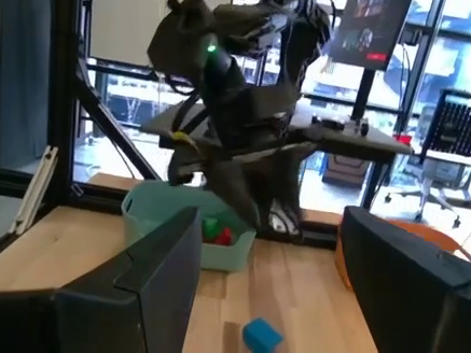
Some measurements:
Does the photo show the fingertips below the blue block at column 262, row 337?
no
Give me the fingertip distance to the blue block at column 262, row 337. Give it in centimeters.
33.3
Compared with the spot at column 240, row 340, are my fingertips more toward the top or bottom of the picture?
top
